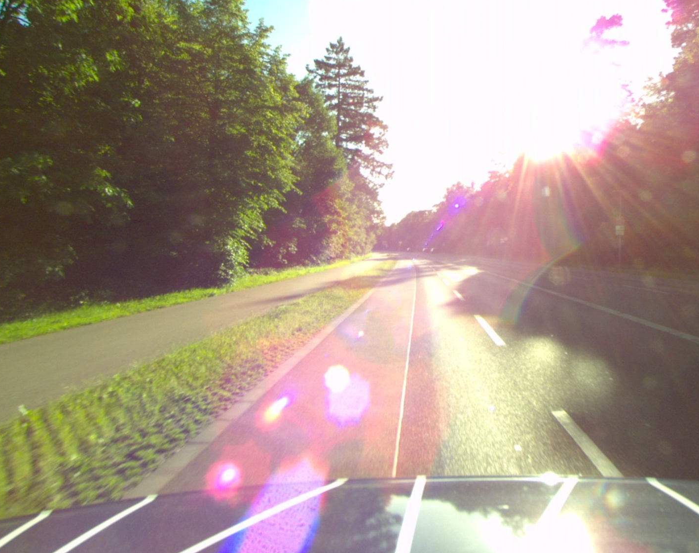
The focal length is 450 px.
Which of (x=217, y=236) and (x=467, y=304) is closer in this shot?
(x=467, y=304)

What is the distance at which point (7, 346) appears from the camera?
356 inches

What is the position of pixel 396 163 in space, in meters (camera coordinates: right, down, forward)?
(6.58, -15.07, 59.13)

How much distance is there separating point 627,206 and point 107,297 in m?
34.0

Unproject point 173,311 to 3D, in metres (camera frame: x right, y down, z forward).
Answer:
(-4.60, 0.91, 13.24)

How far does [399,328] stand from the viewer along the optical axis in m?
9.51

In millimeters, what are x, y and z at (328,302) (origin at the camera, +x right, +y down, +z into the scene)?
(-536, 772, 14154)

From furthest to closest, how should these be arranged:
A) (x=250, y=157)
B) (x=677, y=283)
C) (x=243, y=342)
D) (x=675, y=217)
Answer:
1. (x=675, y=217)
2. (x=250, y=157)
3. (x=677, y=283)
4. (x=243, y=342)

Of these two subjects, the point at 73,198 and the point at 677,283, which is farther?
the point at 677,283

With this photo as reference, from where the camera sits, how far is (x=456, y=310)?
11.2 meters

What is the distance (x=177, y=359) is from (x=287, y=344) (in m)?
1.79

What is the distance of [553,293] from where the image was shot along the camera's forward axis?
13810mm

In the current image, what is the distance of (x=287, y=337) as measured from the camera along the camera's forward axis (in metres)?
9.06

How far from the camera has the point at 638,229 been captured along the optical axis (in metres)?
29.3

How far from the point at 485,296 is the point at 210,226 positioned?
10.4m

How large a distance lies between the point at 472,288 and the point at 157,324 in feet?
34.7

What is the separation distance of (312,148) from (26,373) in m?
25.4

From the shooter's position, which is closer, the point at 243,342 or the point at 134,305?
the point at 243,342

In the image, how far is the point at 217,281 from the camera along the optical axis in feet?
60.4

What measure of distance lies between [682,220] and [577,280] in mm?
14591

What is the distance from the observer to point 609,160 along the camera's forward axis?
3942cm

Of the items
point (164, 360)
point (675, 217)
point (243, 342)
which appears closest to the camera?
point (164, 360)

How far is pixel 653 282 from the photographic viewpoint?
1541 centimetres
